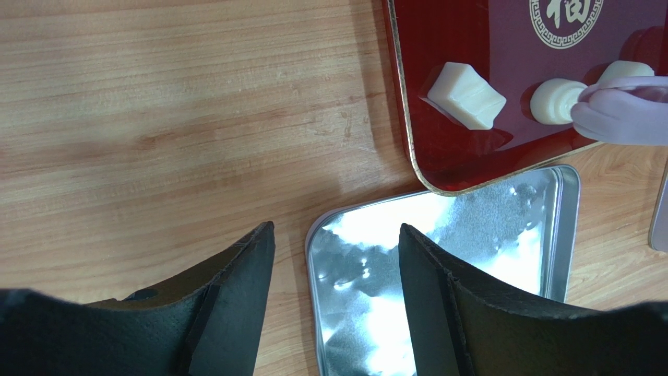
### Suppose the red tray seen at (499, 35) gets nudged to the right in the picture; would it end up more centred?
no

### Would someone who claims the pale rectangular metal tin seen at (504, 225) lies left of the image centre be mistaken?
yes

